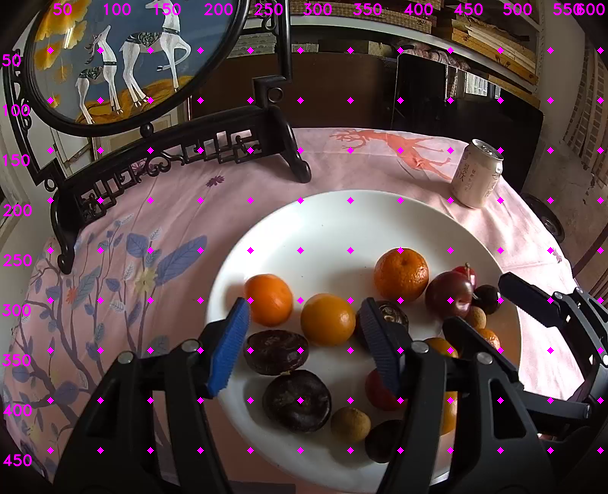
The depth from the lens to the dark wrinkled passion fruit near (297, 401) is 4.3in.
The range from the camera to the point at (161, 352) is 5.8in.
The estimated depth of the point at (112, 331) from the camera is 6.1in.
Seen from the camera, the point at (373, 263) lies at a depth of 8.1in.
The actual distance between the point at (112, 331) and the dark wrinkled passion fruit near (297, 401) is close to 7.3in.
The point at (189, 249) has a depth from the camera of 8.5in.
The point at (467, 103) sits 59.5in from the camera.
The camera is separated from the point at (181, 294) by 7.1in.
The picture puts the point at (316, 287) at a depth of 7.5in.
